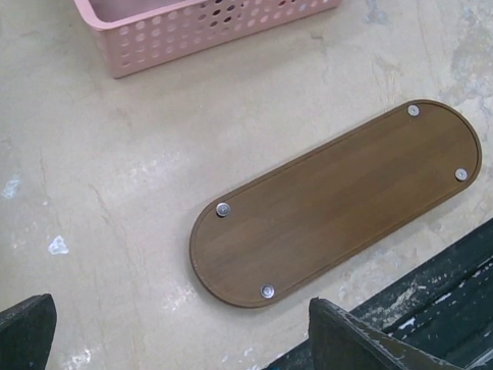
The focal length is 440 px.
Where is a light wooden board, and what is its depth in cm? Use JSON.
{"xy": [315, 211], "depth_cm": 38.9}
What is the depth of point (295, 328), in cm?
38.7
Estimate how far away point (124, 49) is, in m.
0.383
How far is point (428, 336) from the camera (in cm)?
39.4
